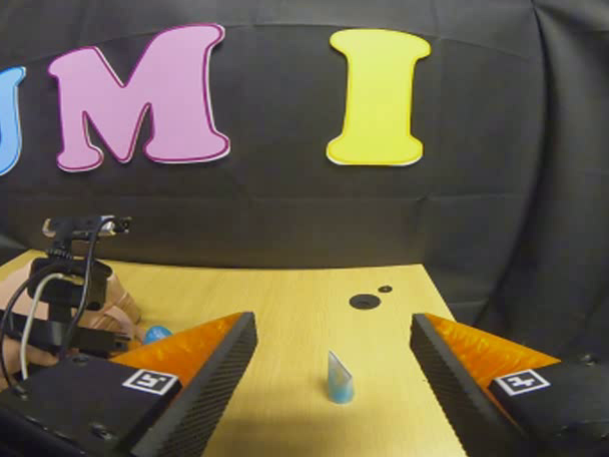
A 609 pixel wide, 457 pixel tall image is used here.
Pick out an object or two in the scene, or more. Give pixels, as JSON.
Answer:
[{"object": "tube", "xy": [340, 379]}]

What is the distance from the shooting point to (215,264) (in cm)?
63.9

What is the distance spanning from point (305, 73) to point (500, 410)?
48.8 centimetres

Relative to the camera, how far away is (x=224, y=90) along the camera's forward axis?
421 mm

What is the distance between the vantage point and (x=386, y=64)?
39.8cm

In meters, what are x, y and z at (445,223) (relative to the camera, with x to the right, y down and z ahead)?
(0.281, -0.008, 0.564)

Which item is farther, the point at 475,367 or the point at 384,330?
the point at 384,330

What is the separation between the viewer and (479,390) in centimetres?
6.7

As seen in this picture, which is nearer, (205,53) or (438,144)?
(205,53)

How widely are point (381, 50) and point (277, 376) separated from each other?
1.863 ft

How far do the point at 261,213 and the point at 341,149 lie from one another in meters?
0.195

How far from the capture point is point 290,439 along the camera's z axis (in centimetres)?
25.9

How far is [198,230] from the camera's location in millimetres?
582

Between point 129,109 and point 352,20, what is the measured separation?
41.2 cm

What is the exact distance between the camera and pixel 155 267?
0.676 metres

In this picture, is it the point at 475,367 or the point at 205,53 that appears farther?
the point at 205,53

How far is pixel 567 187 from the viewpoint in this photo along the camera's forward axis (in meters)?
0.434

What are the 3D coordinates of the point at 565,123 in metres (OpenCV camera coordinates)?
(0.526, -0.238, 0.391)
